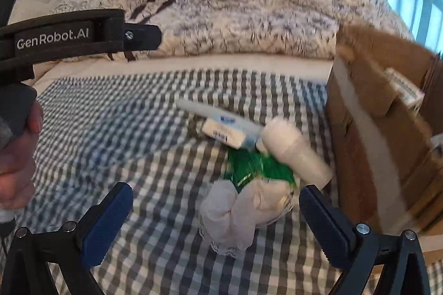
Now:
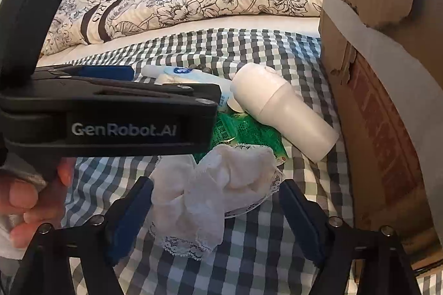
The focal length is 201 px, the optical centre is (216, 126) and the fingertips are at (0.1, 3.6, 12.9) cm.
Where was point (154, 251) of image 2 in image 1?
[200, 252]
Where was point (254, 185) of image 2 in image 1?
[275, 207]
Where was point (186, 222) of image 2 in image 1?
[230, 232]
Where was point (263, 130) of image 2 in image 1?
[280, 166]
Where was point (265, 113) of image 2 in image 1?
[284, 156]
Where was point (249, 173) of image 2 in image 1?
[272, 199]
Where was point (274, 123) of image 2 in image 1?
[290, 163]
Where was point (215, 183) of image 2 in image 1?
[252, 206]
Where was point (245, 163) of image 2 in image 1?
[270, 192]
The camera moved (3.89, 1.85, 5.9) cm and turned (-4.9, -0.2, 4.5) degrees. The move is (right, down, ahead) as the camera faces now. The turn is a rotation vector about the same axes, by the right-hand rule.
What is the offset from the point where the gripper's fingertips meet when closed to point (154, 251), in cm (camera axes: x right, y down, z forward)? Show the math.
Same point in image 1: (200, 252)
Lens distortion: too large to triangulate
Depth ~ 11.9 cm
Right of the camera ~ -4.5 cm
Down from the camera ~ 9.0 cm
Offset = (right, down, depth) - fingertips = (-4.5, 9.0, 11.9) - (0.1, 3.6, 12.9) = (-4.6, 5.4, -1.0) cm
Between the fingers? no
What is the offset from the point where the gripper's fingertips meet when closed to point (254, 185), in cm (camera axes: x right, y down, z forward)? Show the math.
Same point in image 1: (275, 207)
Lens distortion: too large to triangulate
Depth ~ 12.5 cm
Right of the camera ~ 2.5 cm
Down from the camera ~ 3.8 cm
Offset = (right, down, depth) - fingertips = (2.5, 3.8, 12.5) - (0.1, 3.6, 12.9) = (2.4, 0.2, -0.4) cm
Between the fingers? maybe
